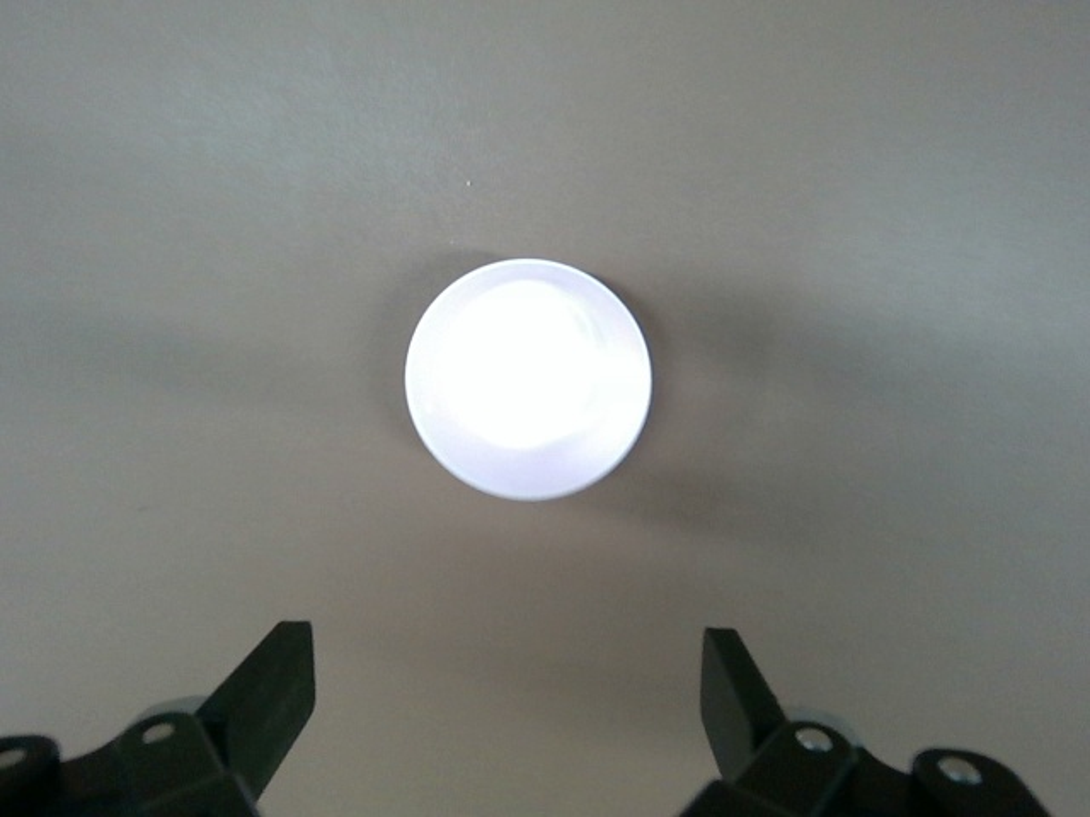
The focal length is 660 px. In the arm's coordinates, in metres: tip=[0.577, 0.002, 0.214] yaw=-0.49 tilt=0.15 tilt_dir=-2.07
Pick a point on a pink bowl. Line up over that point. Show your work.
Pink bowl: at (530, 377)
Spot straight below the gripper: (531, 447)
Gap right in the image ≈ 0.000 m
Gap up in the image ≈ 0.038 m
Image right, in the arm's axes = (cos(yaw), sin(yaw)) = (cos(-0.49), sin(-0.49)) = (0.882, -0.471)
Image up, in the arm's axes = (-sin(yaw), cos(yaw)) = (0.471, 0.882)
Move = gap right * image right + gap up * image up = 0.000 * (0.882, -0.471) + 0.038 * (0.471, 0.882) = (0.018, 0.034) m
New position = tip + move = (0.577, 0.002) + (0.018, 0.034) = (0.595, 0.036) m
Distance to move = sqrt(0.018^2 + 0.034^2) = 0.038 m
Already lined up (within 0.02 m)? 0.038 >= 0.02, so no
